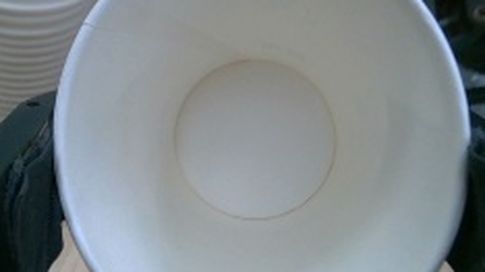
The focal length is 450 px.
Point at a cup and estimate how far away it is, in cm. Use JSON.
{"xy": [255, 144], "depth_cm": 11.8}
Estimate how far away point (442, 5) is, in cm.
17.0
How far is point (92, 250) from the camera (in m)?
0.08
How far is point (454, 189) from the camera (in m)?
0.08
